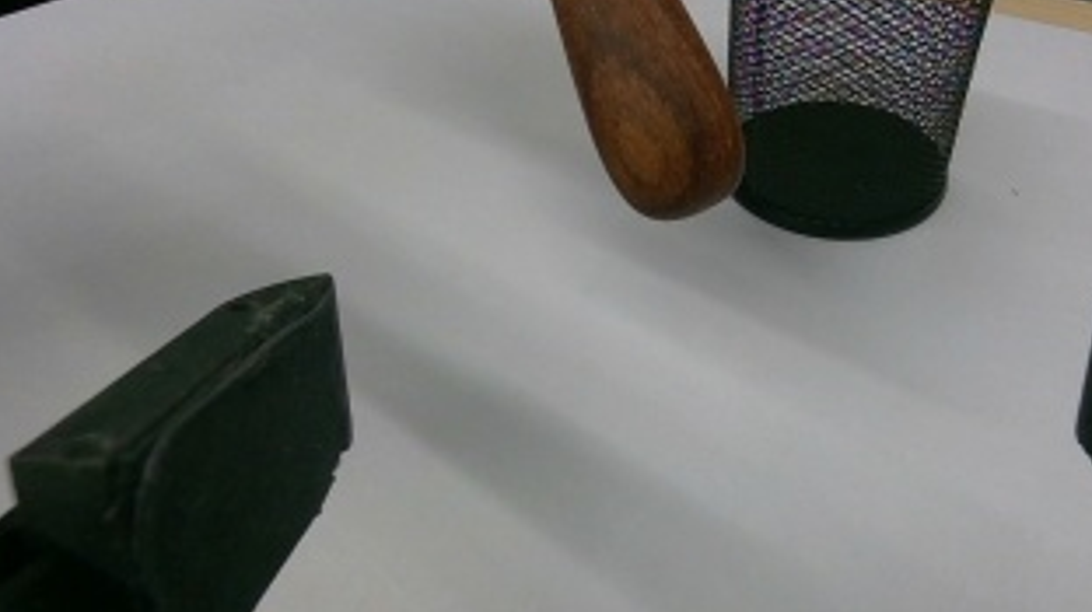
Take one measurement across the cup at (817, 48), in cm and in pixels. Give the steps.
Real size ≈ 7.5 cm
Endpoints: (729, 48), (978, 48)
Apparent size = 978 - 729 = 249 px
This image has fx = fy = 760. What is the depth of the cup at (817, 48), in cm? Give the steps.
Distance = focal length · real size / apparent size = 760 · 7.5 / 249 = 22.9 cm
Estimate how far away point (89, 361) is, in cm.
22.8
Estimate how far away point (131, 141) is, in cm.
32.2
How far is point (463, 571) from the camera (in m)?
0.175
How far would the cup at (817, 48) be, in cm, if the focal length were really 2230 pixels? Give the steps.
Distance = focal length · real size / apparent size = 2230 · 7.5 / 249 = 67.2 cm
